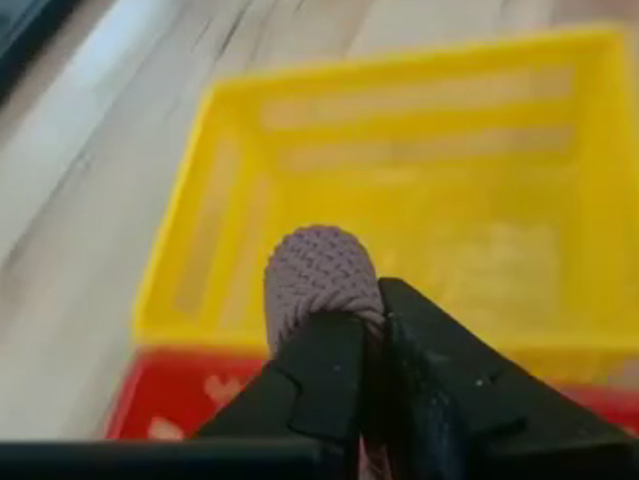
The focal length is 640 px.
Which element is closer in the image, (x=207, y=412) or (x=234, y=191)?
(x=207, y=412)

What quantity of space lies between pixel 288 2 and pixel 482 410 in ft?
1.109

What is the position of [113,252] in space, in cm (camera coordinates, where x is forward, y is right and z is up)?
(29.9, -9.7, -0.6)

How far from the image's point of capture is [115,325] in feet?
0.903

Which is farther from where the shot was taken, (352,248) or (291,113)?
(291,113)

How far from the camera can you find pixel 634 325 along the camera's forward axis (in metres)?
0.168

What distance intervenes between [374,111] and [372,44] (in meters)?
0.087

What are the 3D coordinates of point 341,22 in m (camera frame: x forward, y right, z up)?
(0.339, 0.012, 0.118)

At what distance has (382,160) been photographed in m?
0.268

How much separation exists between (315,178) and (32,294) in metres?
0.146

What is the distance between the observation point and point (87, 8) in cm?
43.3

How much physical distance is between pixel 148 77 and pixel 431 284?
22.1 cm

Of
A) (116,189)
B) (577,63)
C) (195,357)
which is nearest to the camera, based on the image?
(195,357)

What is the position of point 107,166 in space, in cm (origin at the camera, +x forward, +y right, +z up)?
(33.4, -11.3, 3.9)

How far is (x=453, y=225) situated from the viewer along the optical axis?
0.815 ft

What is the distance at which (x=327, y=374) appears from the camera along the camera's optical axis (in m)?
0.072

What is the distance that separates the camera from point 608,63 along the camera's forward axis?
0.206 metres

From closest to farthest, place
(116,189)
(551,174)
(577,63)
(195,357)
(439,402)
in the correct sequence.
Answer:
(439,402) < (195,357) < (577,63) < (551,174) < (116,189)

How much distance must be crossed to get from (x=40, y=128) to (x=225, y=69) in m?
0.119

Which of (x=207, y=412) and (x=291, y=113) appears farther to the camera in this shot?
(x=291, y=113)

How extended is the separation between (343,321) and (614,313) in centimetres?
12.7

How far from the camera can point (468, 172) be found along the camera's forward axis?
0.848 feet

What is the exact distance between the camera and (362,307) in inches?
3.69
